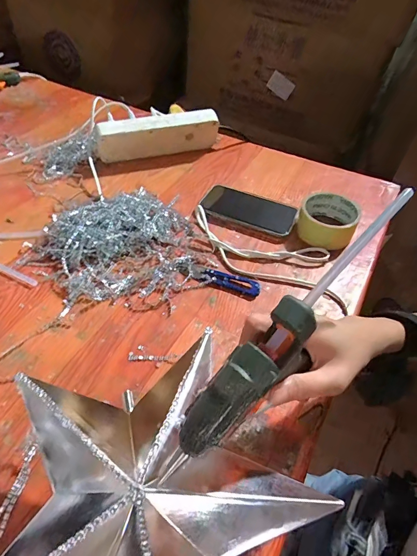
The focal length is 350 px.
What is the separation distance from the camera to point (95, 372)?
376 mm

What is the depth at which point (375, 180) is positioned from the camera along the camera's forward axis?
67.0 cm

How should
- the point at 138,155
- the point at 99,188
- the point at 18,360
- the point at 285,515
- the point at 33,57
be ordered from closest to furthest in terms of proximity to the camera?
the point at 285,515 → the point at 18,360 → the point at 99,188 → the point at 138,155 → the point at 33,57

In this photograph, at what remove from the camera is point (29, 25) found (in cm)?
111.3

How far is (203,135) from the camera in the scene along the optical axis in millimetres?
695

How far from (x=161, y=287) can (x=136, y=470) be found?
0.849 ft

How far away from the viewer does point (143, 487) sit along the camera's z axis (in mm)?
218

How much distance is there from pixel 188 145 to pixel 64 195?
264 millimetres

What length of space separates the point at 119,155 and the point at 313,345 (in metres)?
0.55

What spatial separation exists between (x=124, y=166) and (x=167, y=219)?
0.613ft

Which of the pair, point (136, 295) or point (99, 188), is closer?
point (136, 295)

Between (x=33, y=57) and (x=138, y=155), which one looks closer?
(x=138, y=155)

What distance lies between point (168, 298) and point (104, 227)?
0.15 m

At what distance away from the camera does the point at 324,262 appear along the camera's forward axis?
0.50 m

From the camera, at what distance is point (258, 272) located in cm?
48.2

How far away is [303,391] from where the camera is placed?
238 mm

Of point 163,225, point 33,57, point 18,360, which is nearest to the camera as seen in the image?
point 18,360

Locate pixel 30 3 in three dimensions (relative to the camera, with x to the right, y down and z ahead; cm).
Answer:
(-52.2, -80.5, 103.0)

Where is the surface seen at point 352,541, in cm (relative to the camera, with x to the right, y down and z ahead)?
(15.3, 28.0, 37.3)

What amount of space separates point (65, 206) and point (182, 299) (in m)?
0.28

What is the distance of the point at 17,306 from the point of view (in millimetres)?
433

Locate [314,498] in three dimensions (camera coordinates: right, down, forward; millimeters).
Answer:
(73, 153, 243)

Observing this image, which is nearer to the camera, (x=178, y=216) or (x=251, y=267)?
(x=251, y=267)
